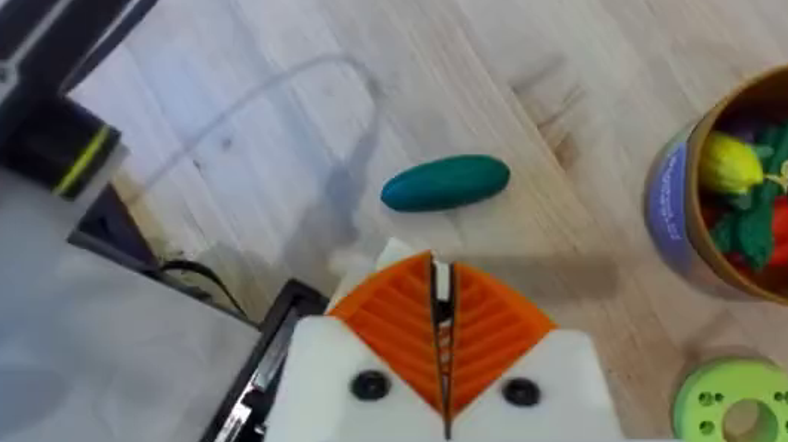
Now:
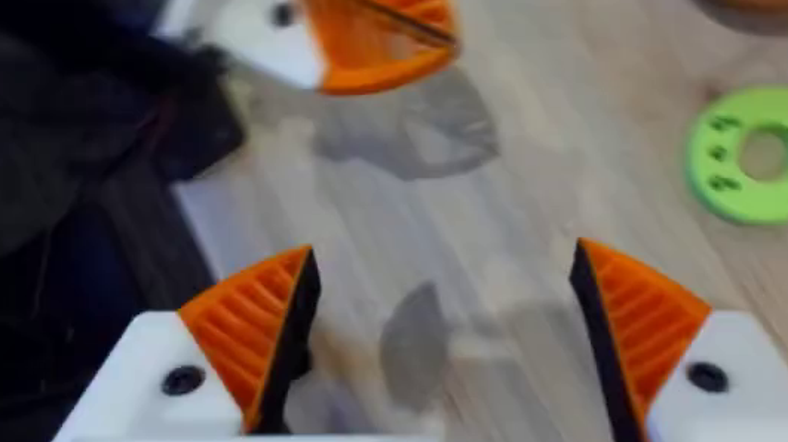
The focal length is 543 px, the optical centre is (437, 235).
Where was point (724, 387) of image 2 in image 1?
on the gripper
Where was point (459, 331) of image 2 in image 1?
out of view
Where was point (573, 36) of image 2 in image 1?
[563, 292]
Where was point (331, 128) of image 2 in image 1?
hidden
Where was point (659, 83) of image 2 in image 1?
[646, 343]
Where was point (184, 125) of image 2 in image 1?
hidden
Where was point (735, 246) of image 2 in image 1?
out of view
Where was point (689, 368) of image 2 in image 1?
on the gripper
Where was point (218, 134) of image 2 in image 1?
hidden
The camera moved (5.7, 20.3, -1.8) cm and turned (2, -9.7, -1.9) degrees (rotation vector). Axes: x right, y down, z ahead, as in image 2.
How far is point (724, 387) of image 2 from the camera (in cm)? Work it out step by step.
Match in image 1: it moves with the camera, so can't triangulate
Depth ≈ 11.4 cm
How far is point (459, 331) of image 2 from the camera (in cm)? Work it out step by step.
Match in image 1: out of view, so can't triangulate
Depth ≈ 37.9 cm
